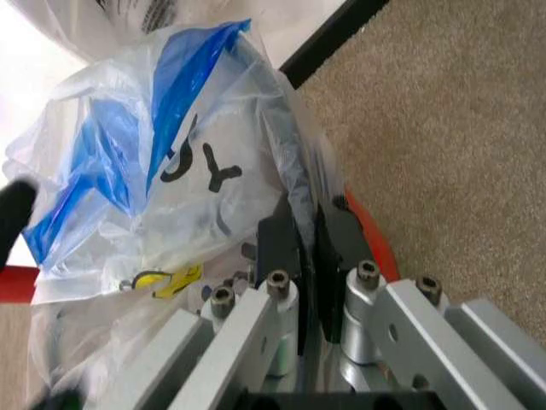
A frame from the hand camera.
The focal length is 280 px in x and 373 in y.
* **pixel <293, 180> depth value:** 11.4 cm
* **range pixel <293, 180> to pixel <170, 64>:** 6.5 cm
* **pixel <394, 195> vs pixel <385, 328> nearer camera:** pixel <385, 328>
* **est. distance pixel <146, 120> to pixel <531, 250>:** 38.0 cm
